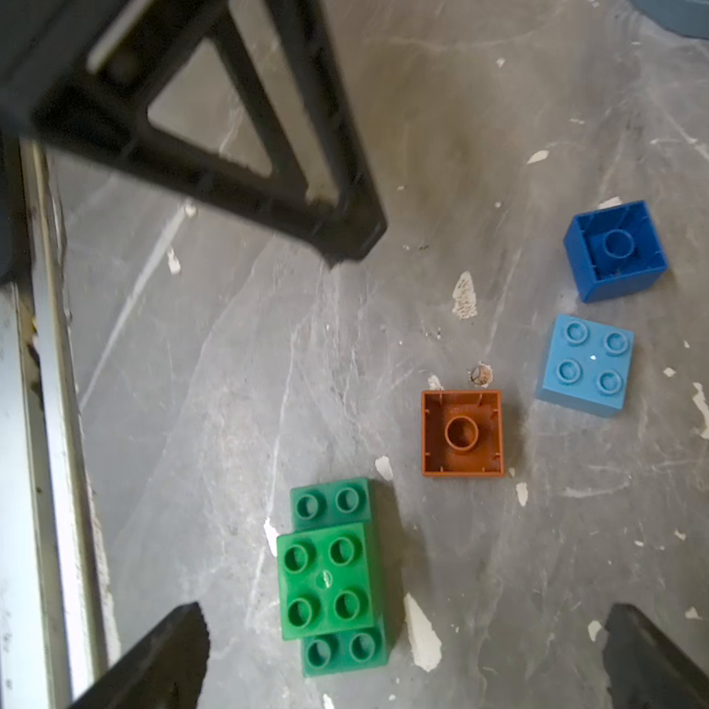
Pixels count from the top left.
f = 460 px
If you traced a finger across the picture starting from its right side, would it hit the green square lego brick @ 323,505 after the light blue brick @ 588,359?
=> Yes.
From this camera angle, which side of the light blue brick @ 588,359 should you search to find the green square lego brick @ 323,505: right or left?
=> Left.
